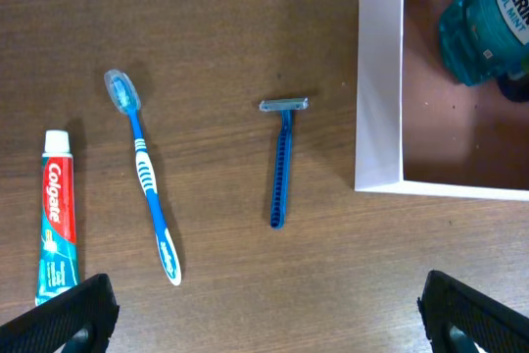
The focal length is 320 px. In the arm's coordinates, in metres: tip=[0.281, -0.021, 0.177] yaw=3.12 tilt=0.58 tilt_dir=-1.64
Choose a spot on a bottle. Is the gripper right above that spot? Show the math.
Bottle: pixel (493, 30)
Where the gripper would land: (263, 242)
Offset right in the picture ≈ 0.177 m
Offset up in the picture ≈ 0.168 m
Picture right, in the arm's axes = (cos(yaw), sin(yaw)) = (cos(3.12), sin(3.12)) = (-1.000, 0.022)
Picture up, in the arm's axes = (-sin(yaw), cos(yaw)) = (-0.022, -1.000)
Move = offset right × picture right + offset up × picture up = 0.177 × (-1.000, 0.022) + 0.168 × (-0.022, -1.000) = (-0.181, -0.164) m
New position = tip + move = (0.281, -0.021) + (-0.181, -0.164) = (0.100, -0.185) m
Distance to move = √((-0.181)² + (-0.164)²) = 0.244 m
Lined up (within 0.02 m)? 0.244 ≥ 0.02, so no
